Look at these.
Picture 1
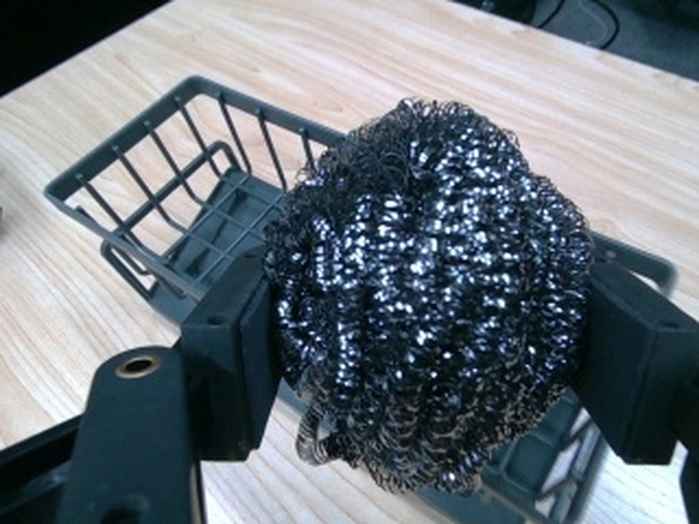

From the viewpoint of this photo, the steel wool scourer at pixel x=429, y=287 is 6.9 cm away.
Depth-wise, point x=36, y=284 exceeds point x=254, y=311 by 24.3 cm.
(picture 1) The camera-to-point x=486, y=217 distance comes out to 7.2 cm.
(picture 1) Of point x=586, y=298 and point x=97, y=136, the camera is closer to point x=586, y=298.
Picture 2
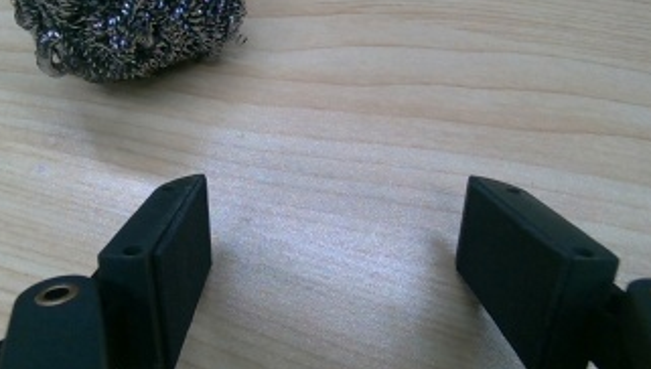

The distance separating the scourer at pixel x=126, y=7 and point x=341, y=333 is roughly 8.9 cm.
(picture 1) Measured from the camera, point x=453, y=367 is 6.9 cm away.
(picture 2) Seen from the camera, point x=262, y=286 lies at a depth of 10.4 cm.
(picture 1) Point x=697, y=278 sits 24.7 cm from the camera.
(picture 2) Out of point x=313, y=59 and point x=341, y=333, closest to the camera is point x=341, y=333.
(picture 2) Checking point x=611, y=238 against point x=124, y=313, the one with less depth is point x=124, y=313.
